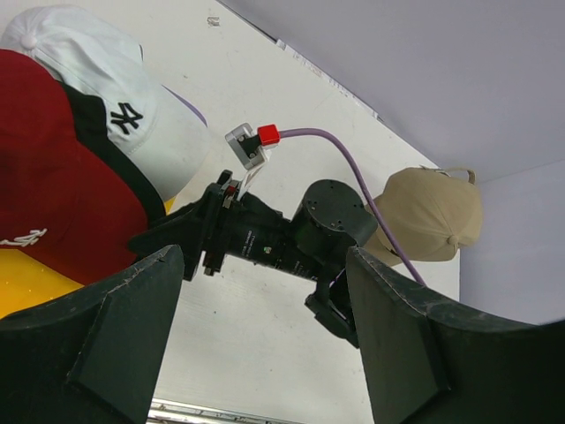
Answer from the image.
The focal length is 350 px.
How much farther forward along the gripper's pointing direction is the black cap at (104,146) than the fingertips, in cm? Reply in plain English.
Close to 21.7 centimeters.

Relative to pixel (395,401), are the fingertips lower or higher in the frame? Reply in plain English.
The fingertips are higher in the frame.

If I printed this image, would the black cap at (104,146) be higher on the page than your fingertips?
Yes.

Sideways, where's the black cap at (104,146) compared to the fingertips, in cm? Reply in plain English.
Best guess: 18.5 centimeters to the left.

